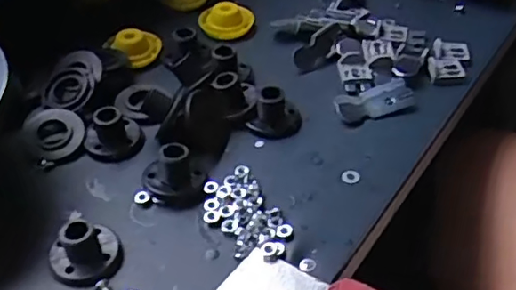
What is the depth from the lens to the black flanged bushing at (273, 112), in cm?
43.2
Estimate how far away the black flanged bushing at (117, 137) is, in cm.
41.7
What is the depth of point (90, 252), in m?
0.332
